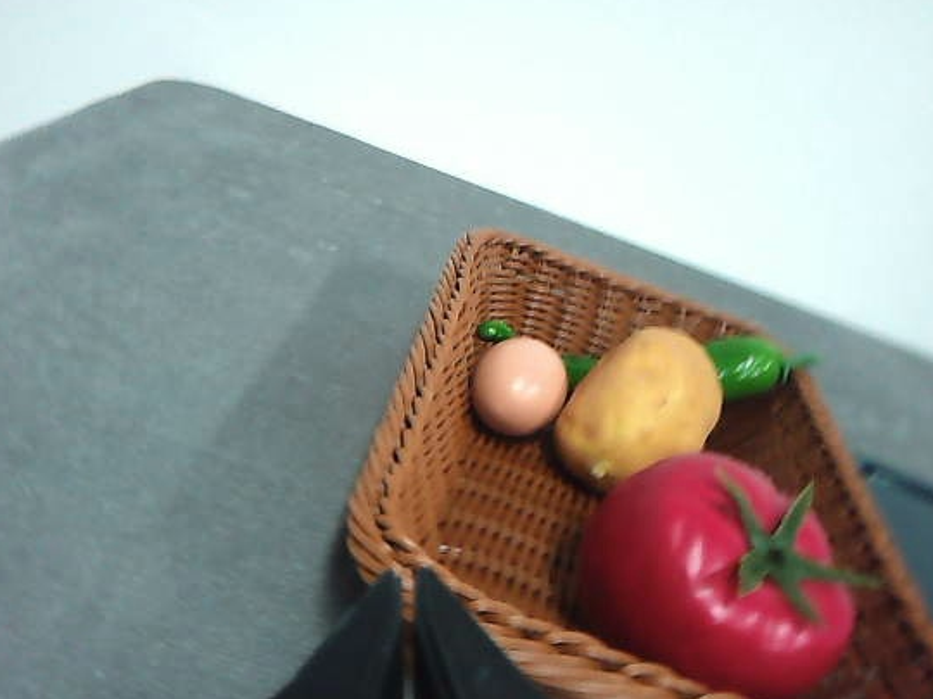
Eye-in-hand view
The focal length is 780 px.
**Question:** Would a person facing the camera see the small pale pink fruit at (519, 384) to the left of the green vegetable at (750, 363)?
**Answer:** No

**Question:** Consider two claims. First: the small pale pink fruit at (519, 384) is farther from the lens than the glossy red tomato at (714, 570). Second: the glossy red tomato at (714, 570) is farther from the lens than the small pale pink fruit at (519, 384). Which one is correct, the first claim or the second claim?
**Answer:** The first claim

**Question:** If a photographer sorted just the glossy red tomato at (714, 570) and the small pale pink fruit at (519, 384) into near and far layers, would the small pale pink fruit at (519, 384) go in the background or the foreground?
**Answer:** The background

